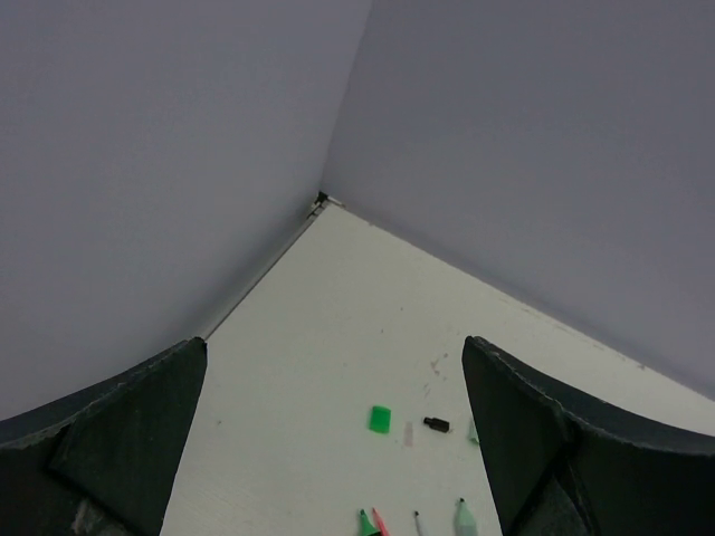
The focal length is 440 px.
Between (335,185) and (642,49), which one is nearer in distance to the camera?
(642,49)

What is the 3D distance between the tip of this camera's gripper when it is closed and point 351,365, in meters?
0.49

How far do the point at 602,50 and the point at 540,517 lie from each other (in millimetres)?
632

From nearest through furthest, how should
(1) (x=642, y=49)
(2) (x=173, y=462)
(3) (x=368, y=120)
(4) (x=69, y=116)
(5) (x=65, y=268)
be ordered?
(2) (x=173, y=462) < (4) (x=69, y=116) < (5) (x=65, y=268) < (1) (x=642, y=49) < (3) (x=368, y=120)

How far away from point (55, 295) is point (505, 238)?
662 mm

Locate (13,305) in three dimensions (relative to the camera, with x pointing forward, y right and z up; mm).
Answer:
(313, -255, -25)

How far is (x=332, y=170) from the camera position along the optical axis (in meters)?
0.83

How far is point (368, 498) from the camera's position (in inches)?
19.99

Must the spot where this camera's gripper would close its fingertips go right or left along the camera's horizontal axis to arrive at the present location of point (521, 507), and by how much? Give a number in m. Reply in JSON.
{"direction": "right", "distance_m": 0.045}

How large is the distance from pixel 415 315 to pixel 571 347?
0.30 meters

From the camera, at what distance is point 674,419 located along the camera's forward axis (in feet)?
2.38

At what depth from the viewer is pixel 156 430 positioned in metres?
0.11

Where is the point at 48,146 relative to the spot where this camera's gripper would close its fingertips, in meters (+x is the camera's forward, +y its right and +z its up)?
(0.126, -0.193, 0.104)

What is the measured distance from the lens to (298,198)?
0.79m

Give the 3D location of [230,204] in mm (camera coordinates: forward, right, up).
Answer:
(555, -171, 85)

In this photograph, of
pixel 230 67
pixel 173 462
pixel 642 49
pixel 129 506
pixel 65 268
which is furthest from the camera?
pixel 642 49

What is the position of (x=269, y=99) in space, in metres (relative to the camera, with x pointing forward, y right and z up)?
(0.507, -0.111, 0.200)

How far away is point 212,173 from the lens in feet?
1.56

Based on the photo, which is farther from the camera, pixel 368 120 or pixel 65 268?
pixel 368 120

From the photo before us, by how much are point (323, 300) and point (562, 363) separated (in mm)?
421

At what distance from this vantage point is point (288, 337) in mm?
626

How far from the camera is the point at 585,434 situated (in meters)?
0.07

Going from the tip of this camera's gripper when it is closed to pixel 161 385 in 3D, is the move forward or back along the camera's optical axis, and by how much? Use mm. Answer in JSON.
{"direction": "back", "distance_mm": 38}

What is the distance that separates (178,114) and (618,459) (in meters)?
0.40

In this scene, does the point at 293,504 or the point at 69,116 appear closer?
the point at 69,116

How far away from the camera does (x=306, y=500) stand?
1.602ft

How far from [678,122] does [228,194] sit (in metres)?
0.59
